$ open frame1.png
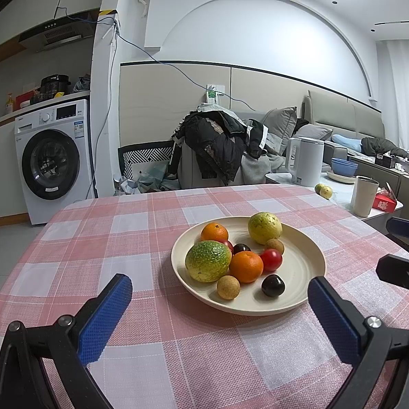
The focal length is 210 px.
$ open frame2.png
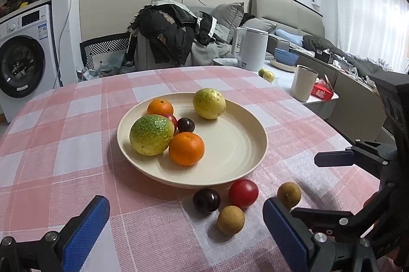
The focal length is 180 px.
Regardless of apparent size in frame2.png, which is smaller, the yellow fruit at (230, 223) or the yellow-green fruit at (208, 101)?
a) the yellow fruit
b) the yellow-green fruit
a) the yellow fruit
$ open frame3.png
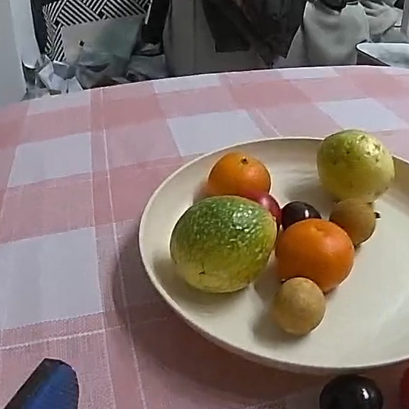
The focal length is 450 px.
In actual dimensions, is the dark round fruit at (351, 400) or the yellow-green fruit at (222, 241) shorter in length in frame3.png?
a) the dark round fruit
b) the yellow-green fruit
a) the dark round fruit
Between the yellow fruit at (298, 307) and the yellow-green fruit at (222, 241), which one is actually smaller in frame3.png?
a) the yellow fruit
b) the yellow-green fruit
a) the yellow fruit
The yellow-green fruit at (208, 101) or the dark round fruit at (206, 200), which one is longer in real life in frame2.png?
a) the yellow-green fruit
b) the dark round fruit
a) the yellow-green fruit
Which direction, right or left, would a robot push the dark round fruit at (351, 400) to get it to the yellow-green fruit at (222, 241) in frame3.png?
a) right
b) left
b) left
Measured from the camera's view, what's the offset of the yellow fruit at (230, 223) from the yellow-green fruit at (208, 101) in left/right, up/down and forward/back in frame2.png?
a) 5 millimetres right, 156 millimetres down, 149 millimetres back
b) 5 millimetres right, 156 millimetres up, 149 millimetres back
a) 5 millimetres right, 156 millimetres down, 149 millimetres back
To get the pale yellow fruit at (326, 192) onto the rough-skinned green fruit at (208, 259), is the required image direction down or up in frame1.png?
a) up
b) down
b) down
